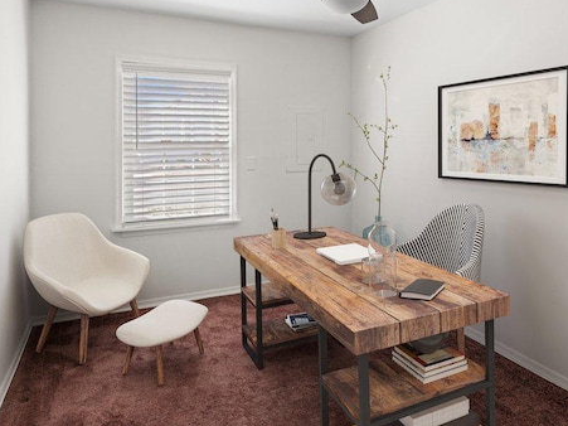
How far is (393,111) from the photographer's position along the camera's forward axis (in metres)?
3.77

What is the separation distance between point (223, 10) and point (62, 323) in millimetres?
2898

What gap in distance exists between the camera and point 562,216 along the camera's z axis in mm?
2455

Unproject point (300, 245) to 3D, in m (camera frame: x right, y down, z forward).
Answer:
(0.10, 0.20, 2.61)

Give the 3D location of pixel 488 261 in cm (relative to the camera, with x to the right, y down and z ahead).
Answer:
(143, 33, 294)

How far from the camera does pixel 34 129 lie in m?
3.22

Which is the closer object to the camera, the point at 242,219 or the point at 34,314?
the point at 34,314

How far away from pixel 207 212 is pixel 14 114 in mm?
1746

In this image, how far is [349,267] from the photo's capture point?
2.11 metres

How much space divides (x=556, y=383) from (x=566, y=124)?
153 centimetres

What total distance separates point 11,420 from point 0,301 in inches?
24.5

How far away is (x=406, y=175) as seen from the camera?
3.68 meters

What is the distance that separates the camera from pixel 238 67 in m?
3.83

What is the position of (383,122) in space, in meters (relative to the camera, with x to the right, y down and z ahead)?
(0.95, -0.86, 3.90)

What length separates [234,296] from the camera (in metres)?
3.97

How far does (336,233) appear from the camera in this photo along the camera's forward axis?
115 inches

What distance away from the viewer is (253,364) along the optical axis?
2.70 m

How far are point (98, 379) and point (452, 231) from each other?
2453 mm

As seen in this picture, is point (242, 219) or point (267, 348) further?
point (242, 219)

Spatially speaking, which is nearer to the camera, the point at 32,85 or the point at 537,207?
the point at 537,207

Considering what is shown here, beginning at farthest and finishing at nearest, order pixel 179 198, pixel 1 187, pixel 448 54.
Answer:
1. pixel 179 198
2. pixel 448 54
3. pixel 1 187

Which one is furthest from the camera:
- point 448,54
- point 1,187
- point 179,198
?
point 179,198

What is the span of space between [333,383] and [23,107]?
9.12ft
